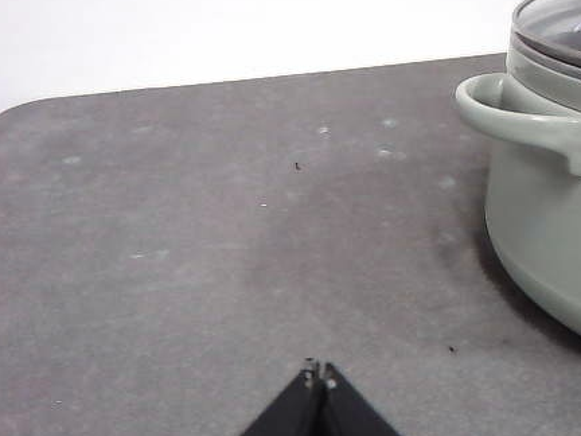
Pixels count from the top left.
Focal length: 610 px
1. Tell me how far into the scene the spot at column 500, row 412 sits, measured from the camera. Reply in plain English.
Looks like 263 mm.
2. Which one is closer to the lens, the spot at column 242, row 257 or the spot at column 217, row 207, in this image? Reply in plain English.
Closer: the spot at column 242, row 257
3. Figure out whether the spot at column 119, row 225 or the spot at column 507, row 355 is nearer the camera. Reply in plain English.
Should be the spot at column 507, row 355.
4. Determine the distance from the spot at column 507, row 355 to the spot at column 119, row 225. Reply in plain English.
Estimated: 294 mm.
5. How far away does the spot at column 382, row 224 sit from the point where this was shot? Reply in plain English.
Somewhere near 420 mm.
